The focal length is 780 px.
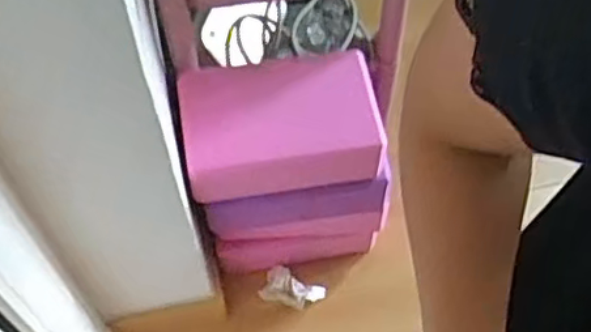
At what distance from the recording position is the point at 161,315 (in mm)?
1059

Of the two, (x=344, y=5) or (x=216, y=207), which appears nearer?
(x=216, y=207)

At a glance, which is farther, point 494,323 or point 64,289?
point 64,289

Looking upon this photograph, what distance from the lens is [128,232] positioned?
2.975 feet

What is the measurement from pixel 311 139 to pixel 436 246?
16.46 inches

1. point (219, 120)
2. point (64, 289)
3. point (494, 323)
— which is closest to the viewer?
point (494, 323)

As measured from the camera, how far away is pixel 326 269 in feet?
3.596

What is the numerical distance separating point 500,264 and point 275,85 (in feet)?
1.610

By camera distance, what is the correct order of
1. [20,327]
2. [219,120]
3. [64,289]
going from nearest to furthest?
[20,327]
[64,289]
[219,120]

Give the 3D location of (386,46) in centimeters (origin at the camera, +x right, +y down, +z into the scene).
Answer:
(11.6, -15.2, 98.4)

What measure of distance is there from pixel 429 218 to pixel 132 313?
65.4cm

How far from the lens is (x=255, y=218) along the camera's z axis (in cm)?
96.9

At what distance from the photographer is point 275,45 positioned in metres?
1.085

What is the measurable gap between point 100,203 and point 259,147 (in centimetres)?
18.7

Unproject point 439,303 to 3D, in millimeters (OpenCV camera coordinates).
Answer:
(93, 88, 498)

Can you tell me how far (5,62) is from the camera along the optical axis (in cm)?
66.6

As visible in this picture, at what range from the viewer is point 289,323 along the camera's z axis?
3.538 ft

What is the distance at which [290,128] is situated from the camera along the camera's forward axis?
35.26 inches

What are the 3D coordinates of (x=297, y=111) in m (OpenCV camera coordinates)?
(0.002, -0.063, 0.906)

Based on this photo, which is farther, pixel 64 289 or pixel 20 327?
pixel 64 289

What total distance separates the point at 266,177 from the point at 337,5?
1.189 feet

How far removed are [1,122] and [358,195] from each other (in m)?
0.435

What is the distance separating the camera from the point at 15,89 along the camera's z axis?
2.240 ft
